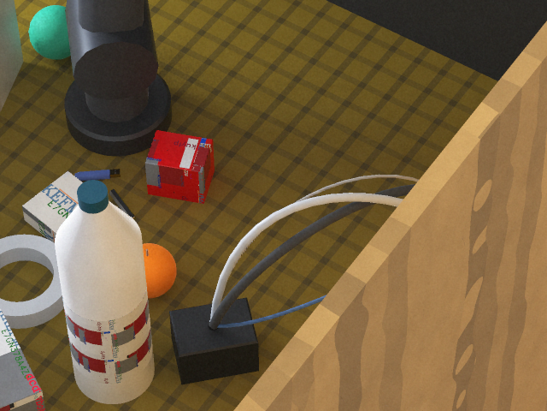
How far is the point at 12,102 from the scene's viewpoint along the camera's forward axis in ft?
8.228

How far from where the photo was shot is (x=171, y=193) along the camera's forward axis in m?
2.403

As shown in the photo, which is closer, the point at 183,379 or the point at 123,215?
the point at 123,215

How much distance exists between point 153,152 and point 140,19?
15.6cm

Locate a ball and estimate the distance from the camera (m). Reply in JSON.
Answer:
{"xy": [50, 32], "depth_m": 2.501}

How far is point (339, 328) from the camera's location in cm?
161.3

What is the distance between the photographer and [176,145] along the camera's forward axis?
2.386 m

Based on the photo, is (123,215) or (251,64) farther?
(251,64)

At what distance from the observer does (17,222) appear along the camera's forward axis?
2392 mm

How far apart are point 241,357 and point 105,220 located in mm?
280

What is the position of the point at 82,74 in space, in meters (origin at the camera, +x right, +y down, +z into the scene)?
(-0.217, -0.149, 2.344)

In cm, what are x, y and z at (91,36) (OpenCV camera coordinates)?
(-20.5, -19.0, 232.6)

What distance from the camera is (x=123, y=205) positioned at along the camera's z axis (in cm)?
239.7

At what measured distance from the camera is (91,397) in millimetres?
2237

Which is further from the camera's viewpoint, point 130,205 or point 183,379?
point 130,205

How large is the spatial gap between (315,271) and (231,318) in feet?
0.502

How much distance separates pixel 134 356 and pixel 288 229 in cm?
29.0

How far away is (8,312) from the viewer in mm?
2283
